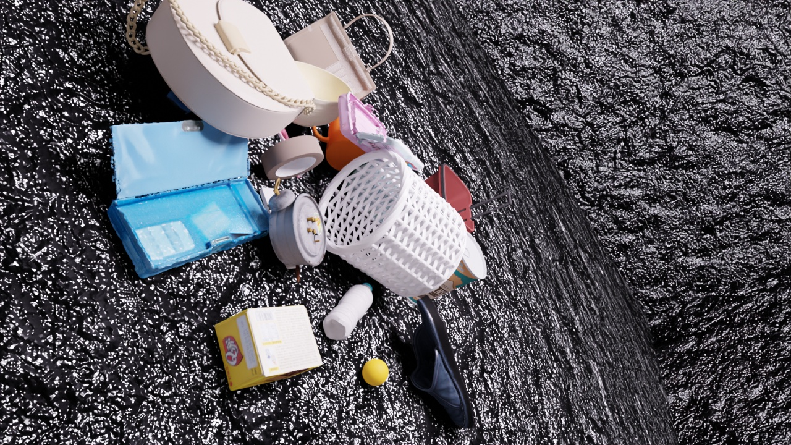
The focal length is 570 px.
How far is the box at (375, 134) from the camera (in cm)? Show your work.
Opposite edges: (341, 95), (420, 173)
Real size ≈ 19.4 cm
Size in pixels = √((420 − 341)² + (173 − 95)²) = 111 px
Depth = focal length × real size / size in pixels = 570 × 19.4 / 111 = 99.6 cm
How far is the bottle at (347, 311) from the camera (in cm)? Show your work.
Opposite edges: (367, 283), (329, 338)
Real size ≈ 10.6 cm
Size in pixels = √((367 − 329)² + (338 − 283)²) = 67 px
Depth = focal length × real size / size in pixels = 570 × 10.6 / 67 = 90.2 cm
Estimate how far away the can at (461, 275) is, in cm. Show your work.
Opposite edges: (471, 234), (431, 298)
Real size ≈ 14.6 cm
Size in pixels = √((471 − 431)² + (298 − 234)²) = 75 px
Depth = focal length × real size / size in pixels = 570 × 14.6 / 75 = 111.0 cm
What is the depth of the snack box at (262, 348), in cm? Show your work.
Opposite edges: (221, 355), (313, 332)
Real size ≈ 11.6 cm
Size in pixels = √((313 − 221)² + (355 − 332)²) = 95 px
Depth = focal length × real size / size in pixels = 570 × 11.6 / 95 = 69.6 cm
